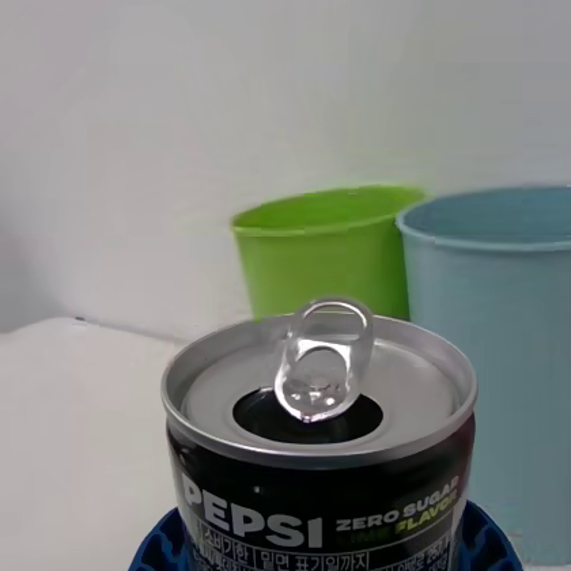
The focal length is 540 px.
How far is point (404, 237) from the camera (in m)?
0.319
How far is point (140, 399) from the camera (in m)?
0.640
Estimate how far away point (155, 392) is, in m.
0.650
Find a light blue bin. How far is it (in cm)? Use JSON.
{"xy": [545, 351], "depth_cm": 28.5}
